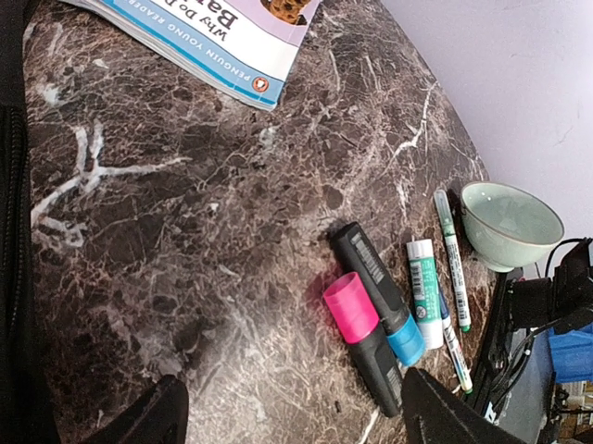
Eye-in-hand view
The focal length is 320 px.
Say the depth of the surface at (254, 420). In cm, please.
14
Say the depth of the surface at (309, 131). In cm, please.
20
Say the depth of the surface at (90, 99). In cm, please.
12
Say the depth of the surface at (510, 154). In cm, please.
42
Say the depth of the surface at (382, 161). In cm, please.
24
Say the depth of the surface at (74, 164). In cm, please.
11
